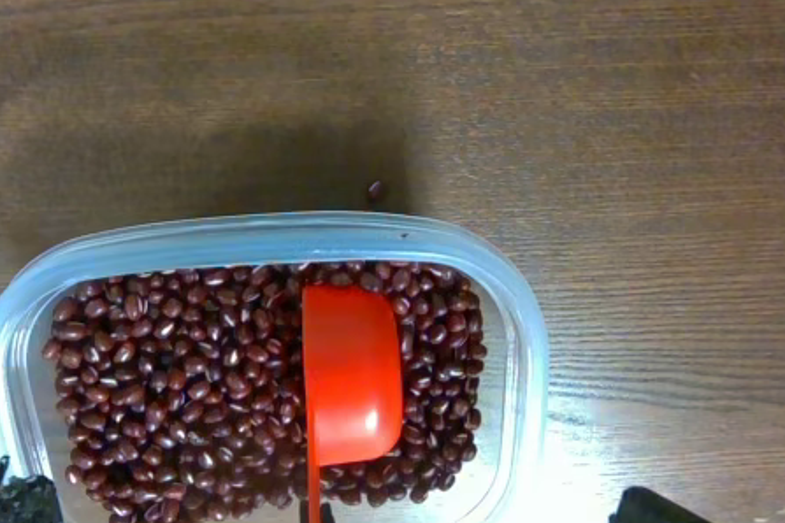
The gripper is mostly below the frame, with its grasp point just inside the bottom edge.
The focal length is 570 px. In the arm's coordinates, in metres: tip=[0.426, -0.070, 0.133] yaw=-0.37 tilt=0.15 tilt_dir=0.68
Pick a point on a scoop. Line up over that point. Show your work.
Scoop: at (350, 330)
Where the gripper would land: (323, 342)
Offset right in the image ≈ 0.008 m
Offset up in the image ≈ 0.003 m
Image right, in the arm's axes = (cos(yaw), sin(yaw)) = (cos(-0.37), sin(-0.37)) = (0.932, -0.362)
Image up, in the arm's axes = (-sin(yaw), cos(yaw)) = (0.362, 0.932)
Move = offset right * image right + offset up * image up = 0.008 * (0.932, -0.362) + 0.003 * (0.362, 0.932) = (0.009, 0.000) m
Target = tip + move = (0.426, -0.070) + (0.009, 0.000) = (0.435, -0.070) m
Distance to move = sqrt(0.009^2 + 0.000^2) = 0.009 m
Lined up already (within 0.02 m)? 0.009 < 0.02, so yes
